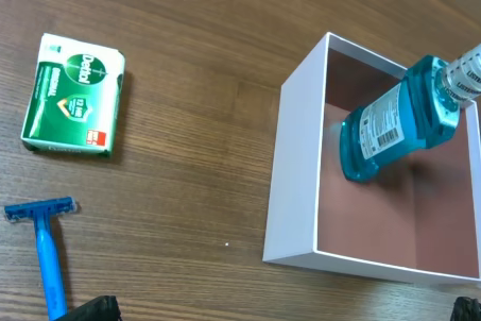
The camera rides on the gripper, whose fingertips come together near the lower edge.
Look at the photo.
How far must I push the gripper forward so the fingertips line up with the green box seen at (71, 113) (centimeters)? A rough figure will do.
18
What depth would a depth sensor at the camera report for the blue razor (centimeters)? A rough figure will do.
24
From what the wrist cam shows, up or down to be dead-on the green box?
up
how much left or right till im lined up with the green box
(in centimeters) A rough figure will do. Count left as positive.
+16
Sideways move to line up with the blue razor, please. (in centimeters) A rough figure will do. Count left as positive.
+17
